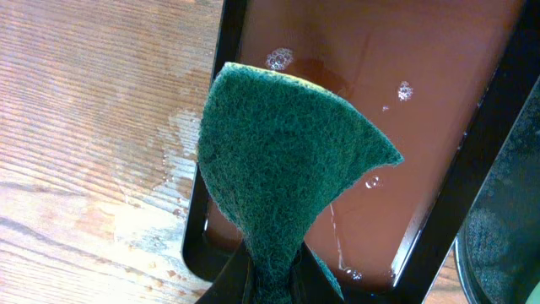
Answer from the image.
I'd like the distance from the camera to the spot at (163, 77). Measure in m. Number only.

0.220

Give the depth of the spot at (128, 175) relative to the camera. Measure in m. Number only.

0.248

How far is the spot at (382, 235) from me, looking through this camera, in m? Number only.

0.230

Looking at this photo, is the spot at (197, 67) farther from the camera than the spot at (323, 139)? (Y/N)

Y

